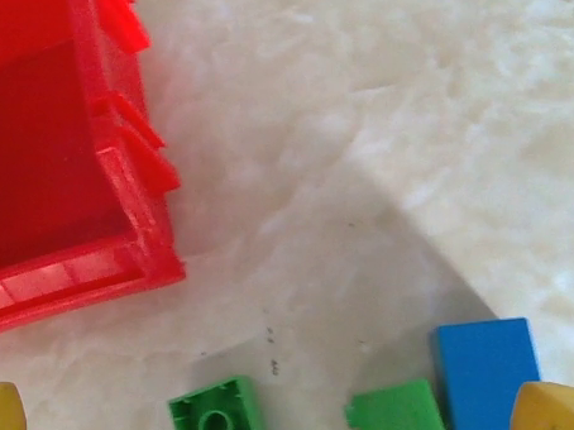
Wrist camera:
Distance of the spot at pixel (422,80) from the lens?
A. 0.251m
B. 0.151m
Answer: A
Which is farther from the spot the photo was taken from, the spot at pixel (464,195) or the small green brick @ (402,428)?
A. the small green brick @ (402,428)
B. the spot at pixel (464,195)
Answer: B
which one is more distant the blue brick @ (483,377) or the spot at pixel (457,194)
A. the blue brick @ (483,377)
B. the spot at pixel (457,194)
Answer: B
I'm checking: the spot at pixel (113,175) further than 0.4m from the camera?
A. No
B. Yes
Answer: A
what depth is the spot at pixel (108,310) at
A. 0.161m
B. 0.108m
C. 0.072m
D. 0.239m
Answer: D
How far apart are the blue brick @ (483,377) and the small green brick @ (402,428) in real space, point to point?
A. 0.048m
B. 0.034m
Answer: B
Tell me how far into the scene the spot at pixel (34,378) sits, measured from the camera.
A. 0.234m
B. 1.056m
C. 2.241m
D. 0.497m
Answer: A
